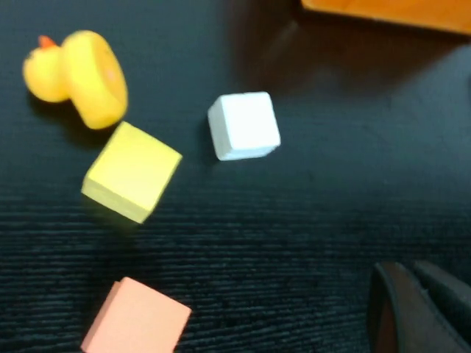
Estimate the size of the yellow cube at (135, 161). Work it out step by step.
Physical span ~ 4.7 cm
Endpoints: (110, 208), (150, 136)
Apparent span = sqrt((150 - 110)**2 + (208 - 136)**2) = 82 px
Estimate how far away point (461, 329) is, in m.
0.085
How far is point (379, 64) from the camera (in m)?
0.372
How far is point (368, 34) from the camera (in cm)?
37.7
